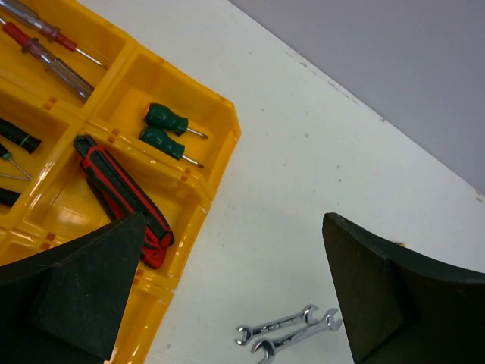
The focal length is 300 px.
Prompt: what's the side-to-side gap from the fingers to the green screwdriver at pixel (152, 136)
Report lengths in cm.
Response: left: 11.1 cm

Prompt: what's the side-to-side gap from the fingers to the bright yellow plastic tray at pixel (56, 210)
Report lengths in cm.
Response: left: 21.0 cm

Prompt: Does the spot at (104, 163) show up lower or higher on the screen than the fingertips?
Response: higher

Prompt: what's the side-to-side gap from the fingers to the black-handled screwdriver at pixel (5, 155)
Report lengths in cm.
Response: left: 24.9 cm

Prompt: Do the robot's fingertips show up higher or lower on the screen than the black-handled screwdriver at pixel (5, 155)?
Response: lower

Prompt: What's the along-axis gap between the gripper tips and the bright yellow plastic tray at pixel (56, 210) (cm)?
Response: roughly 10.9 cm

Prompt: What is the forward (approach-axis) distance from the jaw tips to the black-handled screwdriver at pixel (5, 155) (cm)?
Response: roughly 14.1 cm

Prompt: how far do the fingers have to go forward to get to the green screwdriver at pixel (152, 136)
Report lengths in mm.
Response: roughly 205 mm

